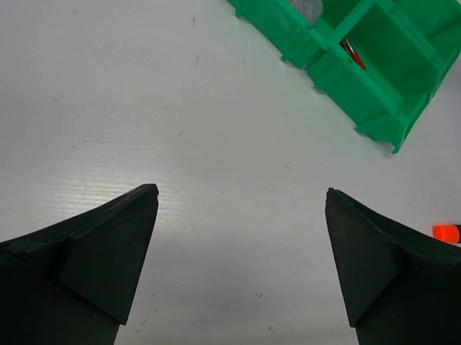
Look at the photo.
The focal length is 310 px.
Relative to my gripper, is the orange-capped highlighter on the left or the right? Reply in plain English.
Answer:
With the gripper as reference, the orange-capped highlighter sits to the right.
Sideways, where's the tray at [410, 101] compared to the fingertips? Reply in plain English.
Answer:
In the left-right direction, the tray is displaced from the claw by 24.3cm to the right.
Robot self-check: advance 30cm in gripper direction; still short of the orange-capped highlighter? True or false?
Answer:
False
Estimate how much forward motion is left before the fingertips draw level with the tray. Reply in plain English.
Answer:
The approach-axis offset between the TCP and the tray is 28.4cm.
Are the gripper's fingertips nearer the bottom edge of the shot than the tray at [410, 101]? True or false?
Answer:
True.
